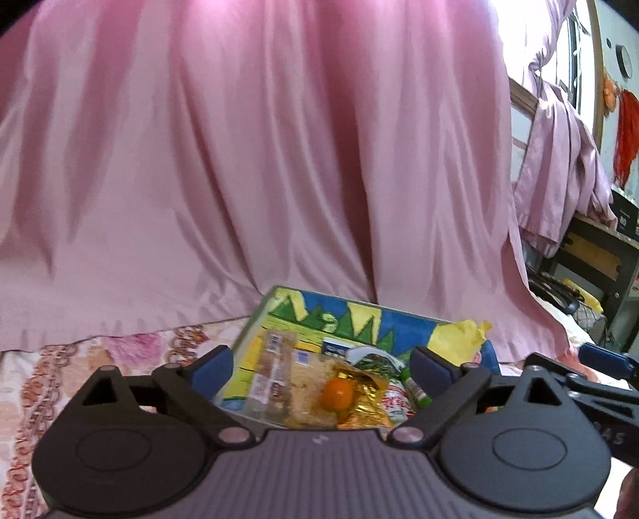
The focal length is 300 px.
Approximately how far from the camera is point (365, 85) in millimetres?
369

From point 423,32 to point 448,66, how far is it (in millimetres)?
83

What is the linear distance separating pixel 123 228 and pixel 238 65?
1.012 ft

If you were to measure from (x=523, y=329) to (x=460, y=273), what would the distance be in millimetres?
169

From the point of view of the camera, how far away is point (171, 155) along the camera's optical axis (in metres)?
0.41

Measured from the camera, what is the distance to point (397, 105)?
1.272ft

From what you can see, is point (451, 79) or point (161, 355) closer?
point (161, 355)

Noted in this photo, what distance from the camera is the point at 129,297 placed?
381mm

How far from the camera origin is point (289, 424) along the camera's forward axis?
248mm

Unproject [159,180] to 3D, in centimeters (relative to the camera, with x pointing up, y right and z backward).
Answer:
(16.1, -26.8, -42.1)

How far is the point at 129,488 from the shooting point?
3.6 cm

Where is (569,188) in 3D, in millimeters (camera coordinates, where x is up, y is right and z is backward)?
(260, 719, -604)

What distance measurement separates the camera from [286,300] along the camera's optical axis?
0.46 metres

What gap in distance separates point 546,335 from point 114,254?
76.2 cm

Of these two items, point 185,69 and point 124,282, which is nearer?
point 185,69

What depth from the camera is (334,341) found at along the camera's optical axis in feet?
1.34

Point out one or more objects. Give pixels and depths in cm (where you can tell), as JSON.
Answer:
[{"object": "long clear-wrapped bar", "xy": [276, 371]}, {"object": "orange ball", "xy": [338, 393], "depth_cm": 26.2}, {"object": "green stick", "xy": [415, 386]}, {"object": "clear-walled box", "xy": [255, 319]}, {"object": "floral cloth", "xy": [119, 351], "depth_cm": 28.7}, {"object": "pink curtain", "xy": [258, 159], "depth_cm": 41.4}]
